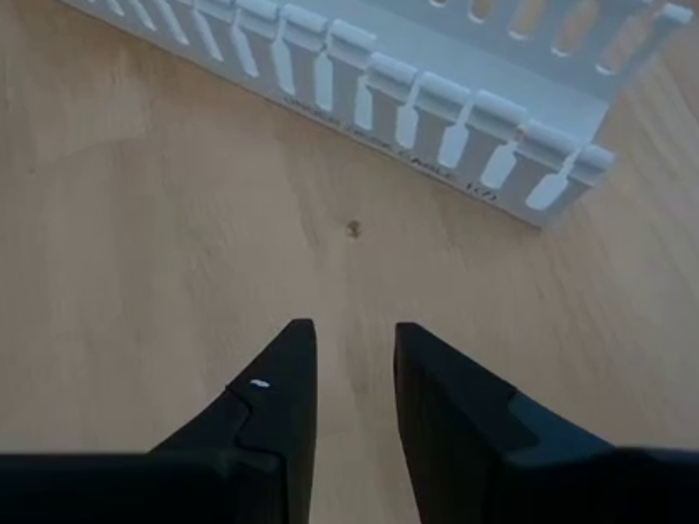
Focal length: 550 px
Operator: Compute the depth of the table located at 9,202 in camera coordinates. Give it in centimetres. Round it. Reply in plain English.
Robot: The table located at 9,202 sits 19 cm from the camera.
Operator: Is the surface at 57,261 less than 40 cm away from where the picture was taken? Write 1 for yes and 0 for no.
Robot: 1
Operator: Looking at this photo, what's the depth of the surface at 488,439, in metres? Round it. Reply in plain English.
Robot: The camera sees the surface at 488,439 at a depth of 0.06 m.
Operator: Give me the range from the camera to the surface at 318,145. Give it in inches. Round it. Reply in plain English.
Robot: The depth of the surface at 318,145 is 7 in.
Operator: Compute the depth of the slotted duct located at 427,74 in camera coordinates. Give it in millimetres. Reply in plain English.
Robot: Looking through the camera, the slotted duct located at 427,74 is about 138 mm away.
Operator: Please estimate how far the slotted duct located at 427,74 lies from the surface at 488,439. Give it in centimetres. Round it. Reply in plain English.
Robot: The slotted duct located at 427,74 and the surface at 488,439 are 10 cm apart.
